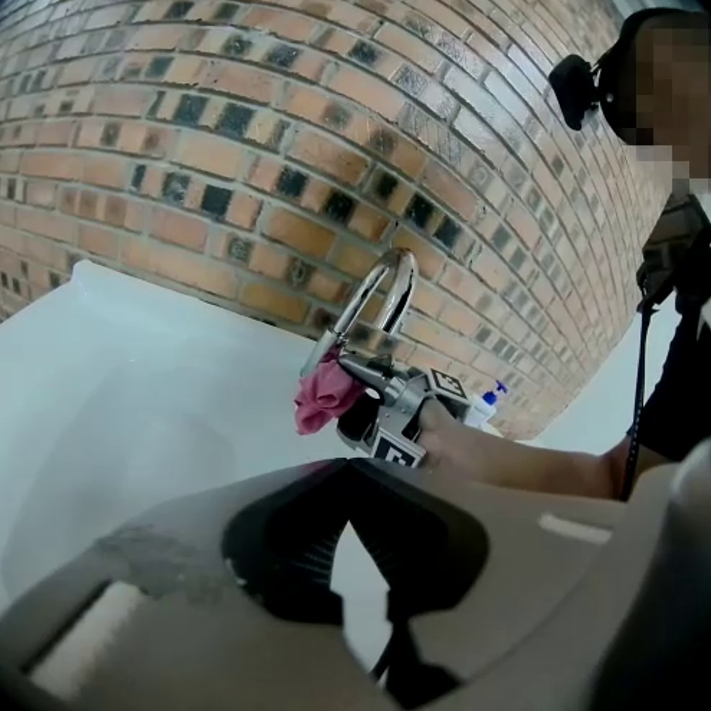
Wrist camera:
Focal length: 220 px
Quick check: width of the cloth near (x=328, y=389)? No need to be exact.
4in.
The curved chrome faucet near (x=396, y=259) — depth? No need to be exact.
8in.
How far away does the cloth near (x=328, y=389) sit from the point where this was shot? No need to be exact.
11in.
